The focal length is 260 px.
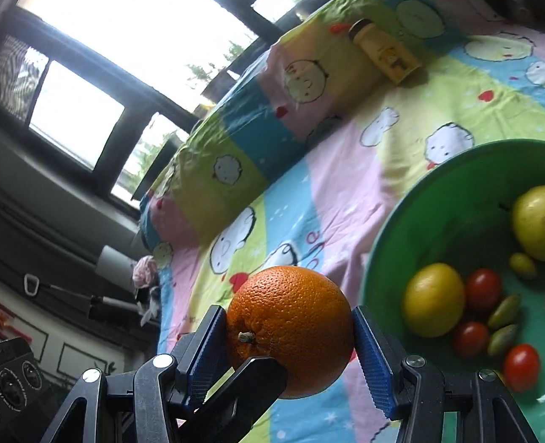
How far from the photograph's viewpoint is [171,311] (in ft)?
2.016

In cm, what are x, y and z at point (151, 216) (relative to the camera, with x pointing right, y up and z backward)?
(-36.4, 2.1, -72.5)

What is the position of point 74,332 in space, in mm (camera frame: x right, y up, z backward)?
(-1927, -994, -1779)

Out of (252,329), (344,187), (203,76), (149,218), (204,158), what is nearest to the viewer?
(252,329)

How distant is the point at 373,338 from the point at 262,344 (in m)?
0.042

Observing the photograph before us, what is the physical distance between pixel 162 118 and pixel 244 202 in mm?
891

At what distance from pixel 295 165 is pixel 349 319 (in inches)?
17.60

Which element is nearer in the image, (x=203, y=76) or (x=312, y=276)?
(x=312, y=276)

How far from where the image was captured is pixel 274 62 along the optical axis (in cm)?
47.3

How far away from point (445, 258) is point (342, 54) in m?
0.437

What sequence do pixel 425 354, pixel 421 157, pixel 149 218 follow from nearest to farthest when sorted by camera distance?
1. pixel 425 354
2. pixel 421 157
3. pixel 149 218

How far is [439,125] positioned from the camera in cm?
27.0

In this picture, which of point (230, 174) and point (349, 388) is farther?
point (230, 174)

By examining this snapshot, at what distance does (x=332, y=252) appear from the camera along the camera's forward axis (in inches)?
11.70

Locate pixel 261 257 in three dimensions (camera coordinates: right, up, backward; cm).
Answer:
(-1.9, -6.1, -44.2)

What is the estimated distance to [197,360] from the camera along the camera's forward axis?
0.246 feet

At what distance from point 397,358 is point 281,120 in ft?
1.706

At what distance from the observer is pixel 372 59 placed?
39.1 cm

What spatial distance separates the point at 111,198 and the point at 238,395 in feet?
5.201

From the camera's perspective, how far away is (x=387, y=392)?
0.060 metres

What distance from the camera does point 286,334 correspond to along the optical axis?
0.296 feet

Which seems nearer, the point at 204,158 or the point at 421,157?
the point at 421,157

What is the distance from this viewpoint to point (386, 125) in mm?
338
